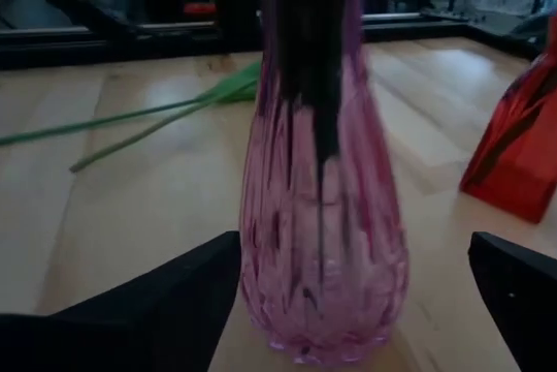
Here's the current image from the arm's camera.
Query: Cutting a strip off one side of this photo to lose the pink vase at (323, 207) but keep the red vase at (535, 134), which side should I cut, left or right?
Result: left
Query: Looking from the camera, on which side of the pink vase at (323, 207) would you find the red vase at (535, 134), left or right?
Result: right
